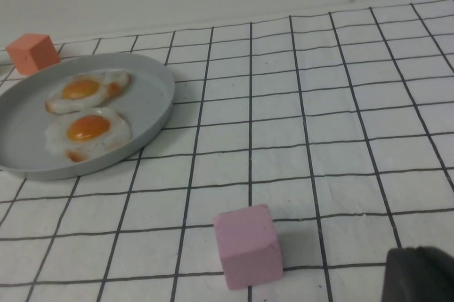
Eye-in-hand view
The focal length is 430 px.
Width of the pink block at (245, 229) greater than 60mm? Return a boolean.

False

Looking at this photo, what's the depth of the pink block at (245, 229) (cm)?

Around 25.0cm.

